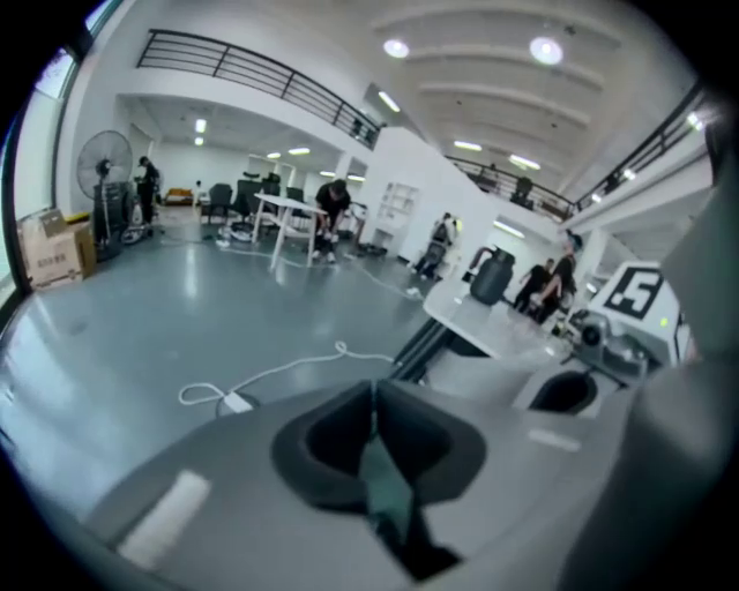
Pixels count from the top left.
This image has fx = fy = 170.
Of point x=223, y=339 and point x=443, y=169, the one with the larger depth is point x=443, y=169.
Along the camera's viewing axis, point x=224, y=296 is one hundred sixteen centimetres out.
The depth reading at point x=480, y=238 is three hundred thirty-seven centimetres.
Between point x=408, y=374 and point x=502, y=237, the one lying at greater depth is point x=502, y=237.
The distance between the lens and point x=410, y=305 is two hundred fourteen centimetres.
